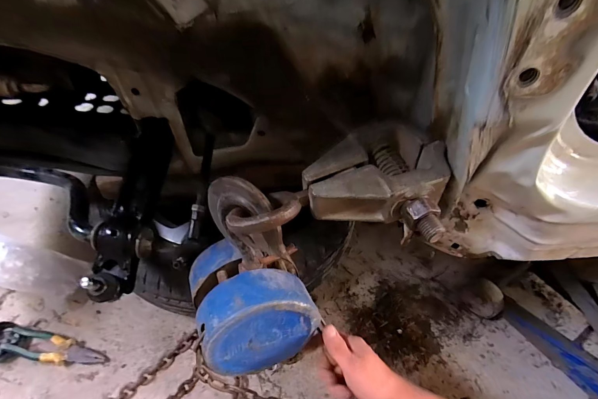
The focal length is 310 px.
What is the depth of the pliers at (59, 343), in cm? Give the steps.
Edge pixels: (3, 334), (108, 361)
Actual size across the line of sight ≈ 21.7 cm
Size in pixels = √((108 − 3)² + (361 − 334)²) = 108 px
Depth = focal length × actual size ÷ size in pixels = 310 × 21.7 ÷ 108 = 62.3 cm
